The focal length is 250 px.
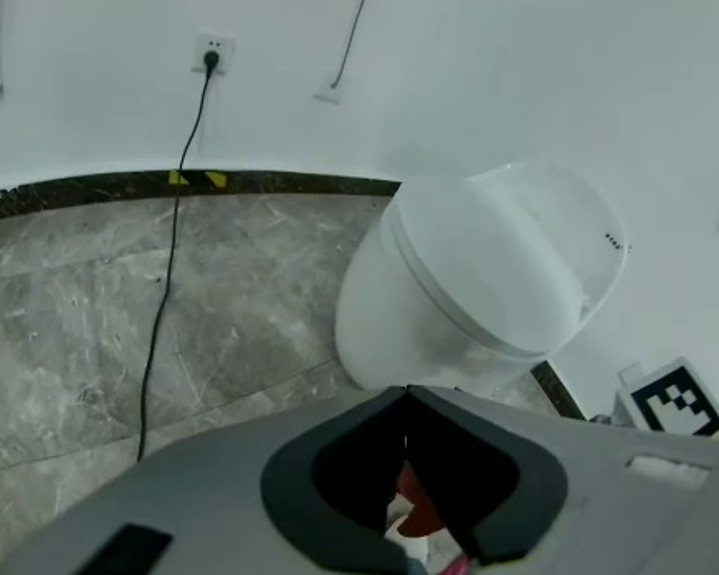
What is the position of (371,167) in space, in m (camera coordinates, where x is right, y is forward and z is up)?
(0.037, 0.977, 0.501)

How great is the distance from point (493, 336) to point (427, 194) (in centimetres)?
22.0

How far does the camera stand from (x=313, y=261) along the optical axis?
29.86 inches

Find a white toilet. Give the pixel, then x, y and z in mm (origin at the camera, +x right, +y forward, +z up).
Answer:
(483, 273), at (153, 285, 16)

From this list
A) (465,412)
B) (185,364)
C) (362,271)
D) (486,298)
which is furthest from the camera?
(185,364)

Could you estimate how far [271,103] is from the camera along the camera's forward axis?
591 mm

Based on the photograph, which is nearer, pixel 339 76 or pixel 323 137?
pixel 339 76

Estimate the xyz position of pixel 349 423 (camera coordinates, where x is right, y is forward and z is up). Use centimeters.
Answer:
(-0.4, 7.8, -4.4)

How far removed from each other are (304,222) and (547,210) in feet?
2.41

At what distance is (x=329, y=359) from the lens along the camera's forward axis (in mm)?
609

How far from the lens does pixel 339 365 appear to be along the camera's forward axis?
0.61m

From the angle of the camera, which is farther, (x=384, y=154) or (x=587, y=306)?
(x=384, y=154)

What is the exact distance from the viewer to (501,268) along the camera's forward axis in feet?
1.01

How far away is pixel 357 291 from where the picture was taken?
1.200 feet

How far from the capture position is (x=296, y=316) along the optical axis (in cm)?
63.9

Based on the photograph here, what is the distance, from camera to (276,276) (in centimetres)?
67.9

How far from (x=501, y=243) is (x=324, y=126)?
686 millimetres

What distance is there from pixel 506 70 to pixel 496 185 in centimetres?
65.5
